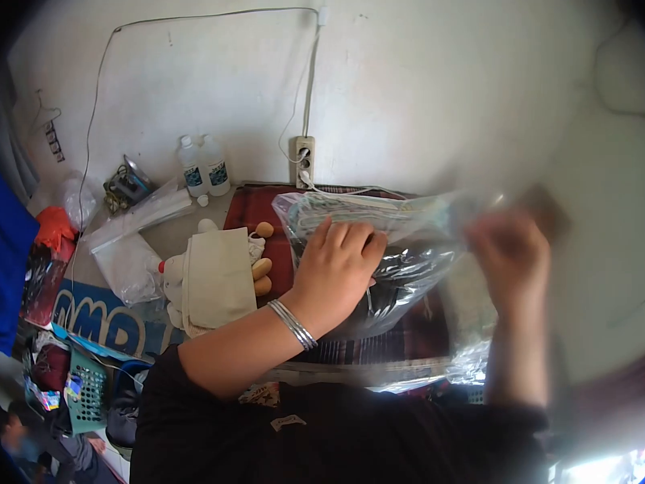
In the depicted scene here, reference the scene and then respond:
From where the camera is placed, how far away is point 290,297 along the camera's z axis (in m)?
0.259

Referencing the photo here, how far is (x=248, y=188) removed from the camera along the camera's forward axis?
33.35 inches

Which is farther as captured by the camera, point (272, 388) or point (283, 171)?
point (283, 171)

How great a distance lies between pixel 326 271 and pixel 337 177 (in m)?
0.688

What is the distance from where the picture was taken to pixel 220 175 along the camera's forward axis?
30.48 inches

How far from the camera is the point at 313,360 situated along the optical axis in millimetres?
531

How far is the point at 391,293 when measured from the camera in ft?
1.156

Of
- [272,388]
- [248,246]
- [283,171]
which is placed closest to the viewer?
[272,388]

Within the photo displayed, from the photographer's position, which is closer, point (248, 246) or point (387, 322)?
point (387, 322)

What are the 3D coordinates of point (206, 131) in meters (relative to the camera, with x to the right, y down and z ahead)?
(-0.389, -0.370, 0.703)

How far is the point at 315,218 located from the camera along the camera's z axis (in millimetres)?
329

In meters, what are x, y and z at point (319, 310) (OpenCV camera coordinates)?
(-0.004, 0.071, 0.254)

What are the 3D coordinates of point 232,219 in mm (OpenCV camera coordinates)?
(-282, -73, 743)

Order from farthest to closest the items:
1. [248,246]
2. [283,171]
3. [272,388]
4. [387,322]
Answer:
[283,171] → [248,246] → [387,322] → [272,388]

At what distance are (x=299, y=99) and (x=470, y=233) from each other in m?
0.648

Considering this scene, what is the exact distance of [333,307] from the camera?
256 millimetres

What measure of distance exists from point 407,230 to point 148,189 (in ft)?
3.142

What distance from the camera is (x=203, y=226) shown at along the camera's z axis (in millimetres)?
669

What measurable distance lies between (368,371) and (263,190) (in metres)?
0.657

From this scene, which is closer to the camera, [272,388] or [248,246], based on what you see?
[272,388]

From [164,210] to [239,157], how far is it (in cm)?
32.5

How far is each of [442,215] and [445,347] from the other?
39.5 cm

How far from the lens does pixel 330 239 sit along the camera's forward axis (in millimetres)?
272
